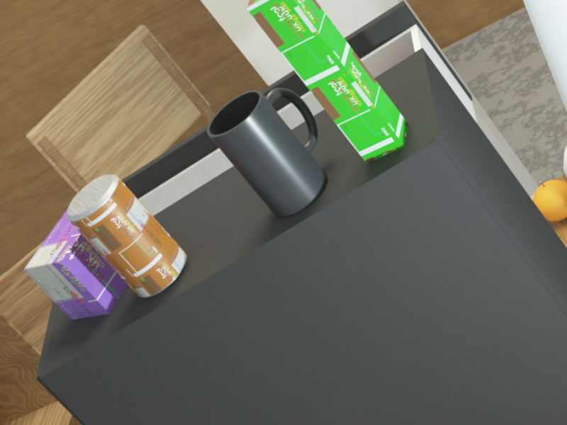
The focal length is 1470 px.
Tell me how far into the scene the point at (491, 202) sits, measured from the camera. 1.44 m
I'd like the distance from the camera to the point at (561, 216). 2.10 m
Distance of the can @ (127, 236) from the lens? 1.47 m
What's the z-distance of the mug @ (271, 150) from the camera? 1.42 m
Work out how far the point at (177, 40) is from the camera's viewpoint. 4.79 m
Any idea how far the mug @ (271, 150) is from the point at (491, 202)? 0.22 m
